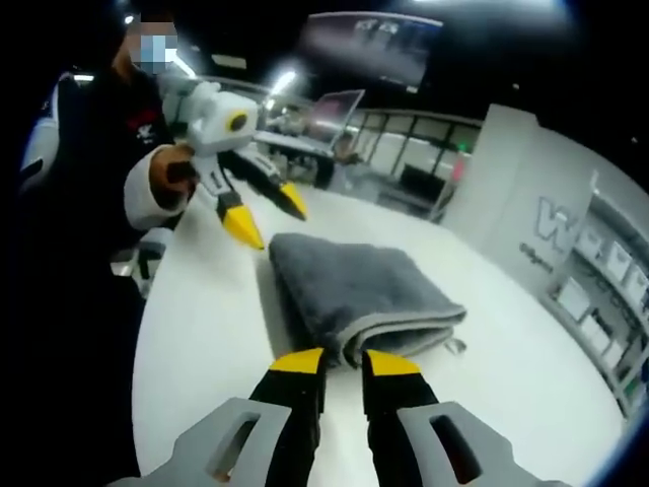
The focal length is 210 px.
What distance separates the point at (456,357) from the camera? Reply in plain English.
About 211 millimeters from the camera.
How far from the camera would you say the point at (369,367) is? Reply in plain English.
Maybe 92 millimeters.
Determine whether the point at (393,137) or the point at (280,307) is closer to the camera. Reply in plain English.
It looks like the point at (280,307) is nearer.
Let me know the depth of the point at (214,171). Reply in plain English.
195 millimeters or so.
